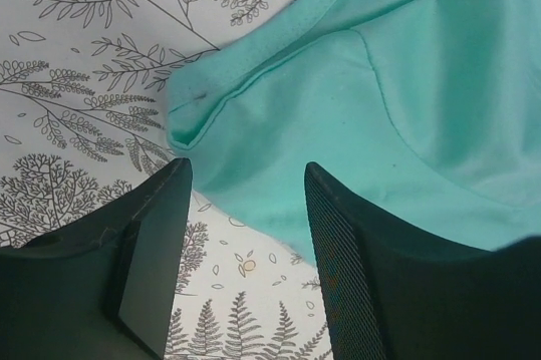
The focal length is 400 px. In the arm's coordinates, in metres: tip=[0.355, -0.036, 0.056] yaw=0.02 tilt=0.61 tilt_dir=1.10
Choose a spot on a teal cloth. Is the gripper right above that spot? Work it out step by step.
Teal cloth: pixel (418, 73)
Spot straight below the gripper: (225, 143)
Error right in the picture: about 0.096 m
Error up in the picture: about 0.026 m
Picture right, in the arm's axes = (cos(yaw), sin(yaw)) = (cos(0.02), sin(0.02)) = (1.000, 0.020)
Picture up, in the arm's axes = (-sin(yaw), cos(yaw)) = (-0.020, 1.000)
Move = error right * picture right + error up * picture up = 0.096 * (1.000, 0.020) + 0.026 * (-0.020, 1.000) = (0.095, 0.028) m
New position = tip + move = (0.355, -0.036) + (0.095, 0.028) = (0.450, -0.008) m
Distance to move = sqrt(0.095^2 + 0.028^2) = 0.099 m
Lined up (within 0.02 m)? 0.099 >= 0.02, so no
